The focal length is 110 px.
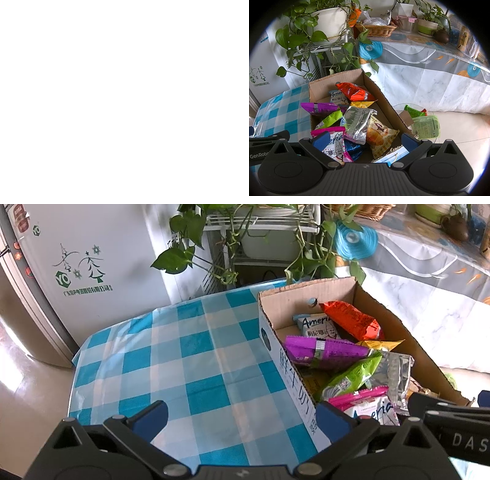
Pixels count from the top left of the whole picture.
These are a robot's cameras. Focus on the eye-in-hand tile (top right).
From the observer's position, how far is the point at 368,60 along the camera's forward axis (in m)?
0.461

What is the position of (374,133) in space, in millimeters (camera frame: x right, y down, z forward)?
(16, 62, 224)

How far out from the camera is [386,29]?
410 mm

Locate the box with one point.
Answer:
(337,81)

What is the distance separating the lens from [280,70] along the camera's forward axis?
32.4 cm

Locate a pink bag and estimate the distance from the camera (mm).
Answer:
(334, 143), 187 mm

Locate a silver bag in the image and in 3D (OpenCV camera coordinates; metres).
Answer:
[357,122], at (-0.017, 0.038, 0.223)

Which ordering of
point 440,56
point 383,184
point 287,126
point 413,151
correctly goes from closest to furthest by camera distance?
point 383,184 < point 413,151 < point 287,126 < point 440,56

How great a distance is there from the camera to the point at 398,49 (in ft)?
1.340

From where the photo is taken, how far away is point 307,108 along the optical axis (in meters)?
0.235

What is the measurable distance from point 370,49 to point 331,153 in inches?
16.01

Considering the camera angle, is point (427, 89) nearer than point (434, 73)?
No

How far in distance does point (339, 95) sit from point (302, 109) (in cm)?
15.4

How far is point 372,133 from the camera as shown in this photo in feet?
0.737

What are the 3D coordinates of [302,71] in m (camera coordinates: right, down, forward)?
(-0.357, -0.180, 0.538)

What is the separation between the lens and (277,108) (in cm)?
37.2

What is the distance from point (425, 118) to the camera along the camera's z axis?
18.09 inches

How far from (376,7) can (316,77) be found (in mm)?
616

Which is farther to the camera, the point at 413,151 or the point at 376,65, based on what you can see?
the point at 376,65

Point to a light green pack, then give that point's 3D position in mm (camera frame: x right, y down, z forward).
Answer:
[426, 128], at (271, 113, 450)

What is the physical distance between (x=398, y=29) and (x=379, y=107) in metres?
0.542
